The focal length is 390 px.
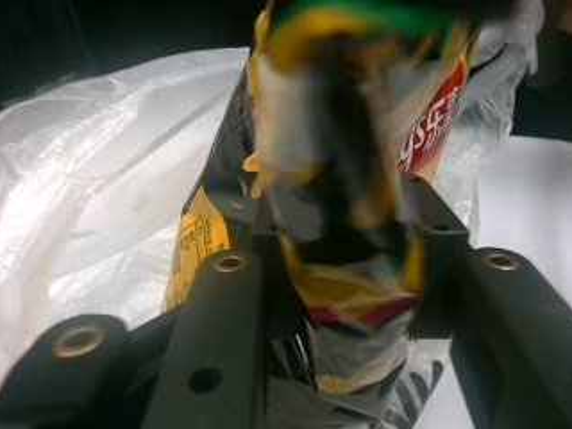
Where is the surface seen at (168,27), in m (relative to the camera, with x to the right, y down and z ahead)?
(-0.364, -0.585, 1.242)

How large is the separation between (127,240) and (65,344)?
0.747ft

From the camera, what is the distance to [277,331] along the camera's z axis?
88mm

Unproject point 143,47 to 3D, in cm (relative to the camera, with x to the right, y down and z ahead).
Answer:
(-45.0, -53.3, 127.0)

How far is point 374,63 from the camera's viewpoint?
5.4cm

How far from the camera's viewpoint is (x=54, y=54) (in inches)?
84.96

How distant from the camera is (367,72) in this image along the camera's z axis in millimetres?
54

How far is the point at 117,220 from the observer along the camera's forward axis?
0.973 feet

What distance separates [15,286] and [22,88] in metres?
2.261

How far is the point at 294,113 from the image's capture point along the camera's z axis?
0.190ft

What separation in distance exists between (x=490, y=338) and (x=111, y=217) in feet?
0.947

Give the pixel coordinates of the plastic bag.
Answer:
(72, 206)

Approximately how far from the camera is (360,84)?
54 millimetres

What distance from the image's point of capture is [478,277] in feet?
0.235

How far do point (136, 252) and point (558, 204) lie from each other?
0.311m

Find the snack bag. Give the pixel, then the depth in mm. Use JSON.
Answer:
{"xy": [340, 134], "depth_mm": 58}

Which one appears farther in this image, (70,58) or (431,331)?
(70,58)

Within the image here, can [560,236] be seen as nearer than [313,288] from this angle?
No

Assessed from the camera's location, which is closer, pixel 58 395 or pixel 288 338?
pixel 58 395
